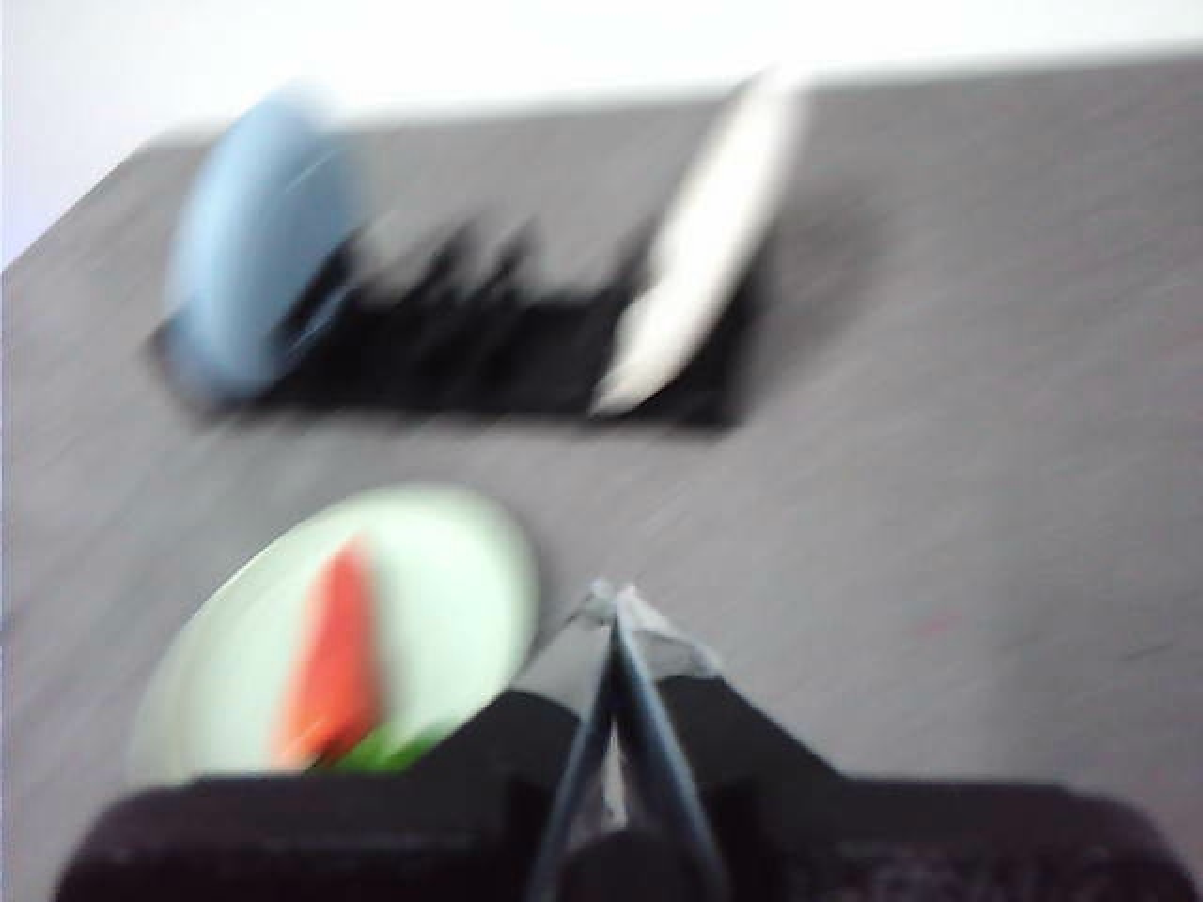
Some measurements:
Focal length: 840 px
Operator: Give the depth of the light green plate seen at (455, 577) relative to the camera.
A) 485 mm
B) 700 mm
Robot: A
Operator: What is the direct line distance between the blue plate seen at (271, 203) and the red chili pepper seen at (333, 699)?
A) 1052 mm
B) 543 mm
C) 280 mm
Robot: C
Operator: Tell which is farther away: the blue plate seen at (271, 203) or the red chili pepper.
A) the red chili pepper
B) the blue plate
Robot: B
